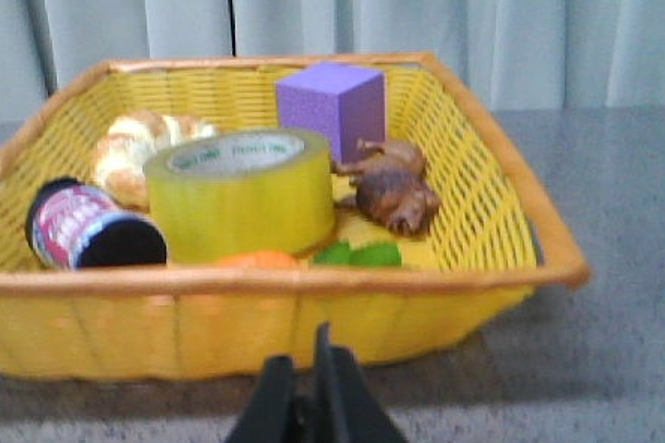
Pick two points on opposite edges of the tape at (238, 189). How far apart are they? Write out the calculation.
Physical size ≈ 10.5 cm
Edge pixels: (148, 203), (331, 186)
Size in the image = √((331 - 148)² + (203 - 186)²) = 184 px
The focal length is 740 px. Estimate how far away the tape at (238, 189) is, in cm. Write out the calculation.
Distance = focal length × physical size / size in the image = 740 × 10.5 / 184 = 42.2 cm
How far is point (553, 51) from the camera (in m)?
0.73
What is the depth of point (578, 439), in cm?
27.5
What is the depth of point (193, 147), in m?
0.47
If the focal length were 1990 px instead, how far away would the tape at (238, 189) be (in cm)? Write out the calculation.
Distance = focal length × physical size / size in the image = 1990 × 10.5 / 184 = 113.6 cm
